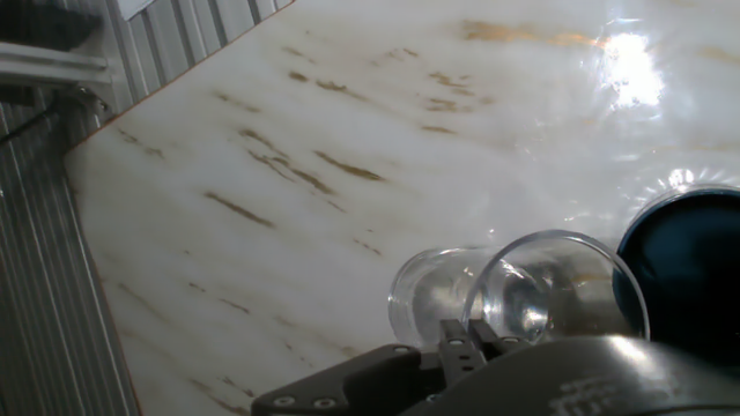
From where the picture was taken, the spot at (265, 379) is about 512 millimetres away.
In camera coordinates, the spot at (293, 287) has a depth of 483 millimetres.
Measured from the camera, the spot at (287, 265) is 484 millimetres away.
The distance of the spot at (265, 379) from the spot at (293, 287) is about 104 millimetres.
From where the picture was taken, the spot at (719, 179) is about 321 millimetres away.
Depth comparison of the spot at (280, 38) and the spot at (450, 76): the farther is the spot at (280, 38).
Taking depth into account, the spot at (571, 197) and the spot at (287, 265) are 257 millimetres apart.
